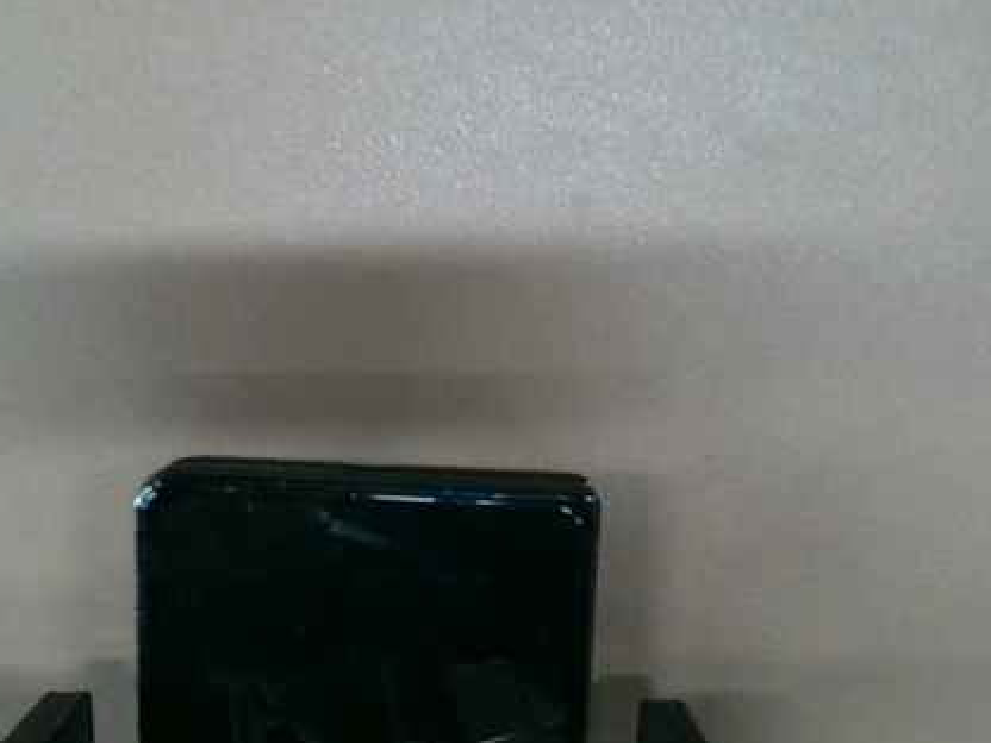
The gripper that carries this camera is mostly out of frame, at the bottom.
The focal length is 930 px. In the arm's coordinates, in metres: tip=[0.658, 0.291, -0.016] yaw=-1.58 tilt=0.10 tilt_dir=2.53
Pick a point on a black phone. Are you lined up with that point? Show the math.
Black phone: pixel (363, 634)
Spot straight below the gripper: (368, 718)
Gap right in the picture ≈ 0.002 m
Gap up in the picture ≈ 0.025 m
Picture right, in the arm's axes = (cos(yaw), sin(yaw)) = (cos(-1.58), sin(-1.58)) = (-0.009, -1.000)
Picture up, in the arm's axes = (-sin(yaw), cos(yaw)) = (1.000, -0.009)
Move = gap right * picture right + gap up * picture up = 0.002 * (-0.009, -1.000) + 0.025 * (1.000, -0.009) = (0.025, -0.002) m
Goal = tip + move = (0.658, 0.291) + (0.025, -0.002) = (0.683, 0.289) m
Distance to move = sqrt(0.025^2 + (-0.002)^2) = 0.025 m
Lined up (within 0.02 m)? 0.025 >= 0.02, so no
